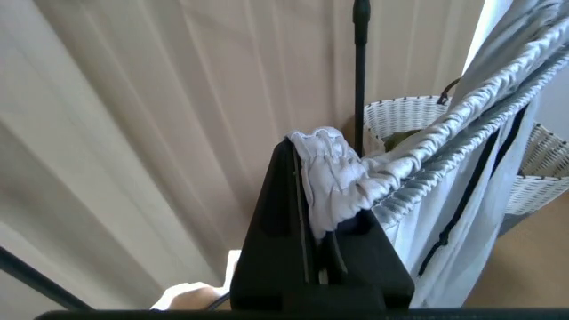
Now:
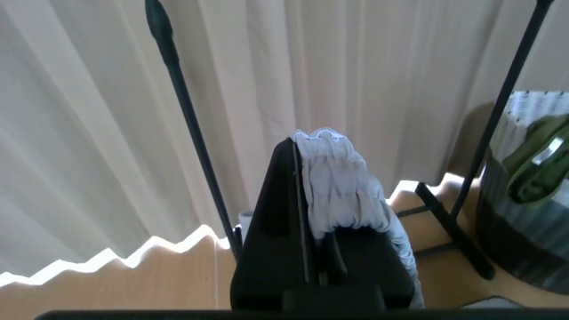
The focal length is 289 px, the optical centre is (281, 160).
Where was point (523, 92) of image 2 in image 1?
[377, 102]
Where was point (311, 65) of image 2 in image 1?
[158, 145]
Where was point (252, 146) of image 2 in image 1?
[125, 240]
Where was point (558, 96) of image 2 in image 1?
[403, 100]
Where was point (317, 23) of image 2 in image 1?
[146, 105]
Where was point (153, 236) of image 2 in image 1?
out of view
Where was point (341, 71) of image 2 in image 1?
[196, 139]
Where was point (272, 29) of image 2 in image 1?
[94, 124]
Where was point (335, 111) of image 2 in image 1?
[206, 176]
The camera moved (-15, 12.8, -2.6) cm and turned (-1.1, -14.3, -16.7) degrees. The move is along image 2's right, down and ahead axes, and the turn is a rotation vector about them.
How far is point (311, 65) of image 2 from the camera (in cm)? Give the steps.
Match in image 1: (158, 145)
Lens distortion: small
Corrected for the turn = (158, 145) rotated by (1.1, 14.3, 16.7) degrees = (245, 118)
Shift in x = 245 - 311 = -66 px
Pixels from centre = 245 - 281 = -36 px
Depth = (focal length · move right - pixels from centre · move ahead) / shift = (289 · (-15) - (-36) · (-2.6)) / (-66) = (-4335 - 93.6) / (-66) = -4428.6 / (-66) = 67.1 cm
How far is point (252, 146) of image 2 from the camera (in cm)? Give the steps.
Match in image 1: (125, 240)
Lens distortion: small
Corrected for the turn = (125, 240) rotated by (1.1, 14.3, 16.7) degrees = (195, 193)
Shift in x = 195 - 252 = -57 px
Pixels from centre = 195 - 281 = -86 px
Depth = (focal length · move right - pixels from centre · move ahead) / shift = (289 · (-15) - (-86) · (-2.6)) / (-57) = (-4335 - 223.6) / (-57) = -4558.6 / (-57) = 80.0 cm
